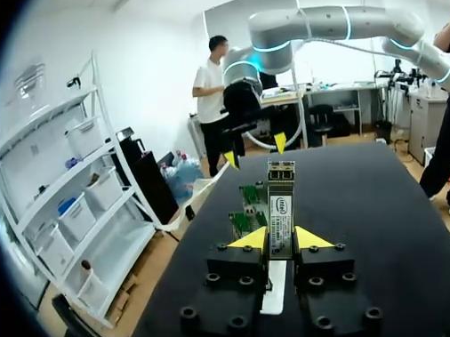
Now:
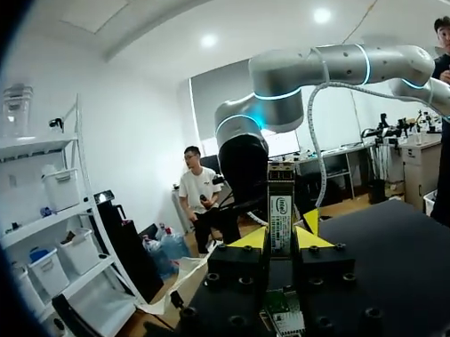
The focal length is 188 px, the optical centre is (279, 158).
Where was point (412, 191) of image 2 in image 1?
[415, 141]
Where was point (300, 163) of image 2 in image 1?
[311, 93]
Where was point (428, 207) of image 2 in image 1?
[426, 161]
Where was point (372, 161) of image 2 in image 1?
[382, 102]
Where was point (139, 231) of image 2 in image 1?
[157, 160]
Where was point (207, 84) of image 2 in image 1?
[222, 15]
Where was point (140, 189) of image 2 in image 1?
[157, 122]
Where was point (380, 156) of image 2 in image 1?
[391, 98]
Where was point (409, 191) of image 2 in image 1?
[413, 140]
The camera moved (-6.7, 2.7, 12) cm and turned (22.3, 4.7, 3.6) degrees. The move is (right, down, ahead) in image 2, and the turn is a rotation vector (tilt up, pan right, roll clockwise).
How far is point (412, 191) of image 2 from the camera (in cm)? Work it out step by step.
In image 1: (415, 141)
Lens distortion: too large to triangulate
Estimated depth ~ 167.2 cm
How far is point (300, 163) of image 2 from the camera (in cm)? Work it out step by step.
In image 1: (311, 93)
Lens distortion: small
Corrected for the turn = (311, 93) rotated by (-22.3, -4.7, -3.6) degrees = (292, 168)
Shift in x = 292 - 300 = -8 px, too small to triangulate
Estimated depth ~ 256.7 cm
